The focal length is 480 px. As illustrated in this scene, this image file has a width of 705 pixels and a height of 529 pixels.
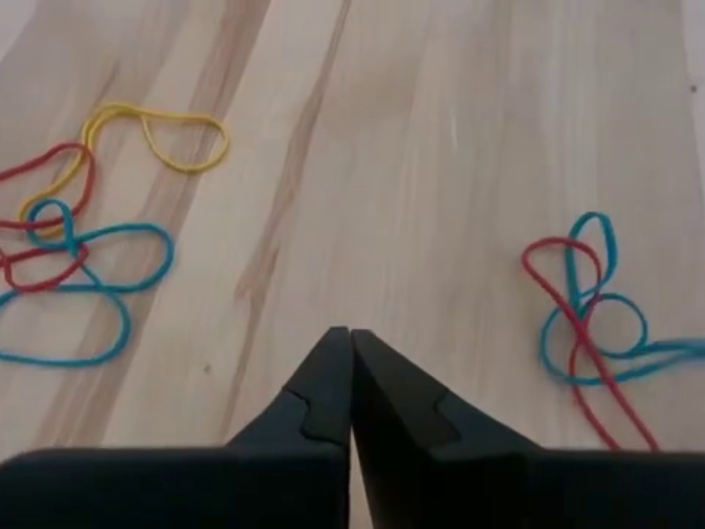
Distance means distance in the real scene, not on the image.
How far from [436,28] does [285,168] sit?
0.127 meters

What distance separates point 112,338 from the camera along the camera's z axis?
0.190m

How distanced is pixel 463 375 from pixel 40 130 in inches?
9.40

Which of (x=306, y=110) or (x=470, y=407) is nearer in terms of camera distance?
(x=470, y=407)

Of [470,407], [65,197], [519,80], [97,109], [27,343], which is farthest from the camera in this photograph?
[519,80]

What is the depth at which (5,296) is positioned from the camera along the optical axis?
0.634 feet

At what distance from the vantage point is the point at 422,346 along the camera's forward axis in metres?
0.198

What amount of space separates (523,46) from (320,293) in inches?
7.25

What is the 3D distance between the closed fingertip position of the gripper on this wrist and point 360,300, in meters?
0.095

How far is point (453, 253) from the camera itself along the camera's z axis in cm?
21.6

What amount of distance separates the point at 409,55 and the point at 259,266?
0.148 m

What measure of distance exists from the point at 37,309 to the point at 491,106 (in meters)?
0.238

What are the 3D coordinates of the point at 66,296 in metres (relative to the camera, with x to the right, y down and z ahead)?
(-0.125, 0.014, 0.197)

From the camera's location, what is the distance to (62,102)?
0.790ft

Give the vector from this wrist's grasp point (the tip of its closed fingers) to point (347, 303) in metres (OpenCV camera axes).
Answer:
(-0.003, -0.003, 0.094)

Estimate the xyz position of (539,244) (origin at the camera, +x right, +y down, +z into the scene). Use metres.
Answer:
(0.083, -0.009, 0.220)

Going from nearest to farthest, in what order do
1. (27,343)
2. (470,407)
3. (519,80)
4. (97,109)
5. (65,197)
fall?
1. (470,407)
2. (27,343)
3. (65,197)
4. (97,109)
5. (519,80)

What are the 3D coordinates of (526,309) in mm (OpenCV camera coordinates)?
(72, 19, 207)

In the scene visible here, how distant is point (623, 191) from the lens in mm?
235

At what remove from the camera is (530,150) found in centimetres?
24.3

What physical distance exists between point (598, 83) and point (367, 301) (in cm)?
17.6

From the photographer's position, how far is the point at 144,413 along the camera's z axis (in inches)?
7.04

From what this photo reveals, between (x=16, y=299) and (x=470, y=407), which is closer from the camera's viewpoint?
(x=470, y=407)

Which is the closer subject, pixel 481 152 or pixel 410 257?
pixel 410 257

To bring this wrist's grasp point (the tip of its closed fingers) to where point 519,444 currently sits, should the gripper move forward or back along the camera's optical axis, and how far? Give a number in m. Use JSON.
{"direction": "back", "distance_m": 0.049}

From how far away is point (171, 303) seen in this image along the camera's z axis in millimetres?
198

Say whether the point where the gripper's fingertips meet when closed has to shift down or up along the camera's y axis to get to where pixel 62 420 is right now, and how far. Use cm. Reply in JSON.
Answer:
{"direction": "down", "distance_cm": 4.2}
